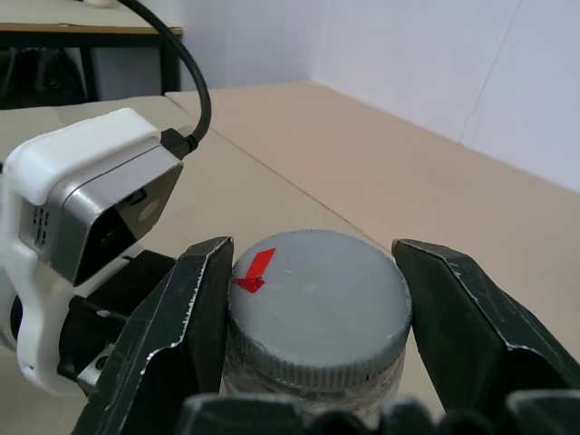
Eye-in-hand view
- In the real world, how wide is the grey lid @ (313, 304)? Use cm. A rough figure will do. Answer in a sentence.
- In reality, the grey lid @ (313, 304) is 4 centimetres wide.
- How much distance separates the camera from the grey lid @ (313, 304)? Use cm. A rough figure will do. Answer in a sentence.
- Looking through the camera, the grey lid @ (313, 304) is about 8 centimetres away.
